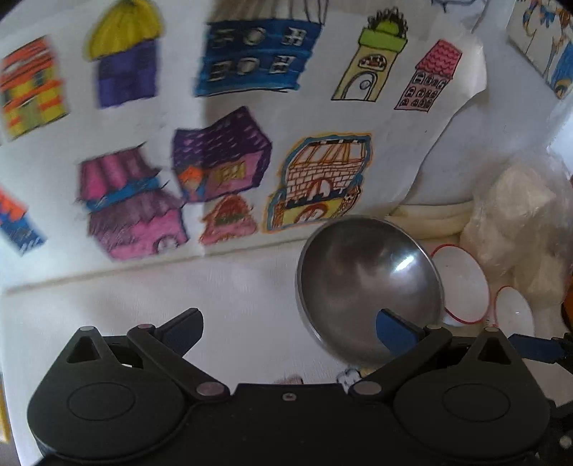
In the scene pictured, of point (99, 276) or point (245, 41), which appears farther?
point (99, 276)

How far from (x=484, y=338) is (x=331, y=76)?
0.471 feet

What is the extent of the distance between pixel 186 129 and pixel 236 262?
131mm

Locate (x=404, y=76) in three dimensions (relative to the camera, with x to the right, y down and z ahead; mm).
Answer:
(72, -107, 131)

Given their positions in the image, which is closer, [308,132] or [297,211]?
[308,132]

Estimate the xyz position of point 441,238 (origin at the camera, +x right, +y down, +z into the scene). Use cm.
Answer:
(18.2, -1.1, 28.5)

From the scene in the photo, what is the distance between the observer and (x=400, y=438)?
0.136ft

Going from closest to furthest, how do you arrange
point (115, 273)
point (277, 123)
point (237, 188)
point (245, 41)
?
point (245, 41) < point (277, 123) < point (237, 188) < point (115, 273)

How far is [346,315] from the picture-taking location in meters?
0.191

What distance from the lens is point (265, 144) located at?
0.503ft

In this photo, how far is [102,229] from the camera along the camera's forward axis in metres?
0.159

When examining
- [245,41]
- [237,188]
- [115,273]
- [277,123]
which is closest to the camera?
[245,41]

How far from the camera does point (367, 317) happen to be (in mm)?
196

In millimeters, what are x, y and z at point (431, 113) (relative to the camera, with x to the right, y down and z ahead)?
(109, -103, 166)

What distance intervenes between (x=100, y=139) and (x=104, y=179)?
0.094ft

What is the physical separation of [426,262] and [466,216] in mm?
139

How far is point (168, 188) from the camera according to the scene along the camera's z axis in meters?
0.154

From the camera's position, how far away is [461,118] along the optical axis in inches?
6.98

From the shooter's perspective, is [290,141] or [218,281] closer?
[290,141]

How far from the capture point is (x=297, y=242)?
251 mm

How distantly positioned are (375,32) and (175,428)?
176 mm

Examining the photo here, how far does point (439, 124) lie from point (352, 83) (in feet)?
0.326

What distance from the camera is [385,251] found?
216mm
